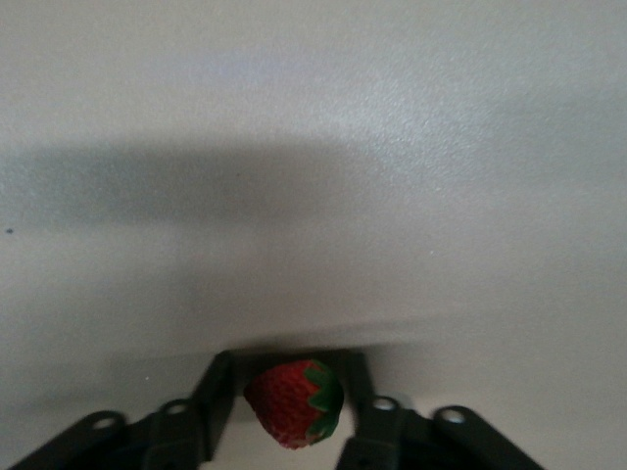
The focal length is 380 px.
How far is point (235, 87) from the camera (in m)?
0.135
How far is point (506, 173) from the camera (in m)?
0.146
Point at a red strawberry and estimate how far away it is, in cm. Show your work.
Position in the image: (295, 399)
Endpoints: (263, 424), (336, 379)
Size in the image = √((336 - 263)² + (424 - 379)²) = 86 px
Physical size ≈ 3.2 cm
Depth = focal length · physical size / size in the image = 380 · 3.2 / 86 = 14.1 cm
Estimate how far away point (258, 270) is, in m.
0.148
